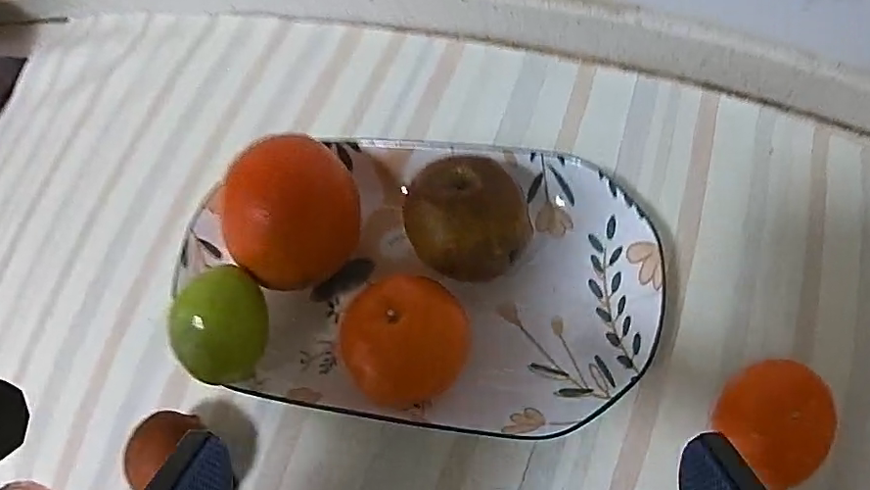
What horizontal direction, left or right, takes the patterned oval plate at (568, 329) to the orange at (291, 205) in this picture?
left
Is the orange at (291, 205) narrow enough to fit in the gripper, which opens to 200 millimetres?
yes
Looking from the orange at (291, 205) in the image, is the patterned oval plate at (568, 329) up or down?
down
